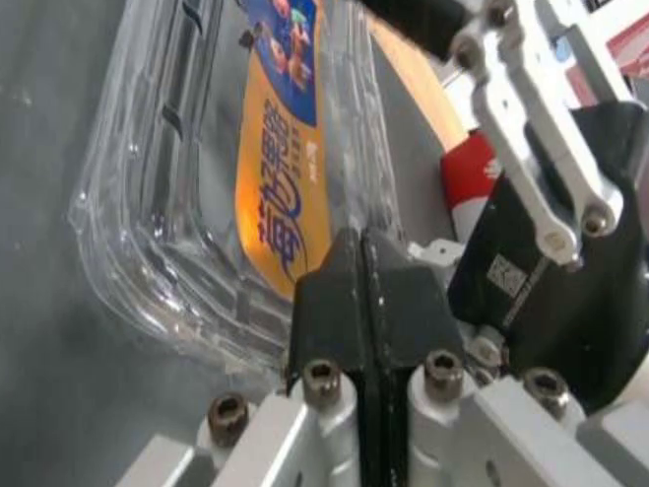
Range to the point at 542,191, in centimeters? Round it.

13 centimeters.

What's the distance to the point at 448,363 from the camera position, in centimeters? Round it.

9 centimeters.

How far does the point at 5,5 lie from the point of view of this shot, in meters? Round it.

0.12 meters.

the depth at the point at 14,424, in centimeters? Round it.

9 centimeters.

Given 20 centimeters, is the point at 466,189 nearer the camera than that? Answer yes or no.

No.

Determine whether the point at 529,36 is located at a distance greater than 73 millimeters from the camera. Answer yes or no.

Yes.

